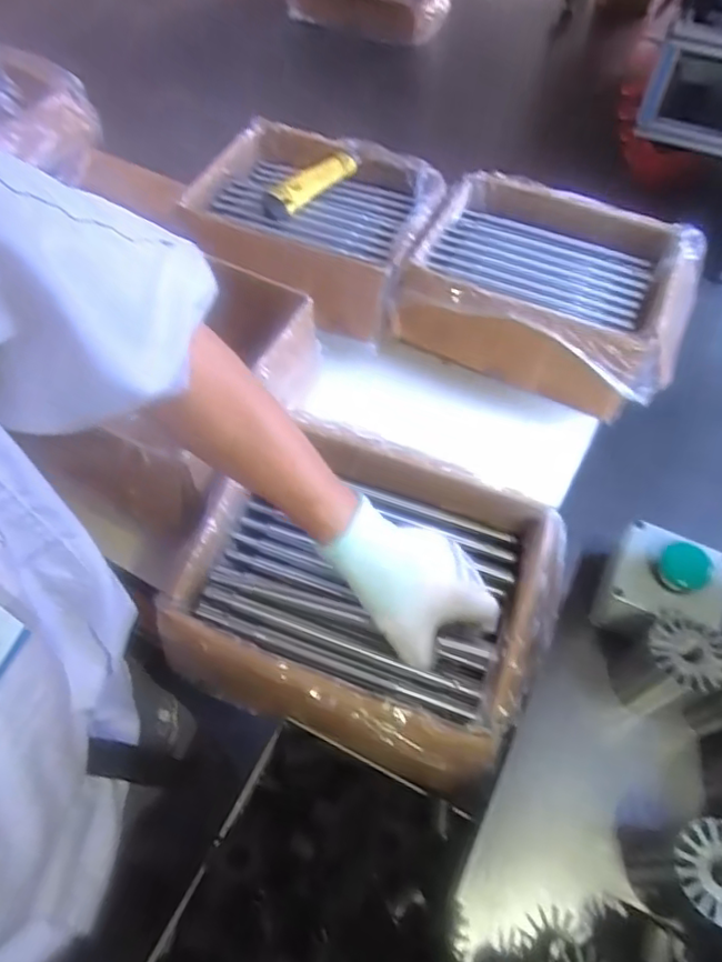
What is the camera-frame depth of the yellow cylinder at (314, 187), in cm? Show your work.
Edges: (264, 213), (353, 155)
Actual size across the line of sight ≈ 13.4 cm
Size in the image = √((353 - 264)² + (213 - 155)²) = 106 px
Focal length ≈ 650 px
Depth = focal length × actual size / size in the image = 650 × 13.4 / 106 = 82.2 cm
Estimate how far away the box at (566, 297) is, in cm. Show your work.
Edges: (401, 263), (681, 346)
Actual size across the line of sight ≈ 35.1 cm
Size in the image = √((681 - 401)² + (346 - 263)²) = 292 px
Depth = focal length × actual size / size in the image = 650 × 35.1 / 292 = 78.1 cm
